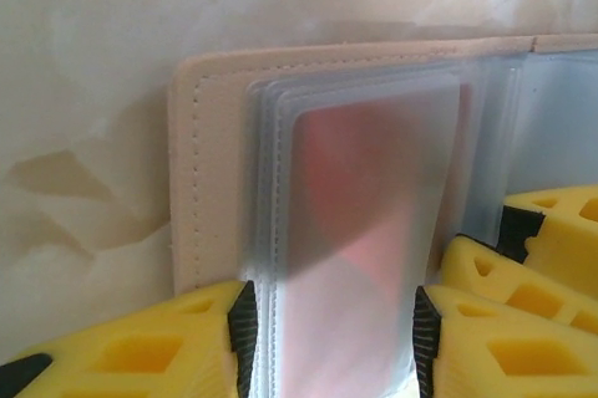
1. The gripper should steer clear of the frosted sleeve at column 282, row 236. Does that mean moving down or up in the image?
A: up B: down
B: down
2. Relative to the frosted sleeve at column 282, row 236, where is the card holder at column 209, row 162 along the camera's left/right, up/down and forward/back axes? Answer in cm.
1.2 centimeters to the left, then 1.5 centimeters up, then 1.1 centimeters back
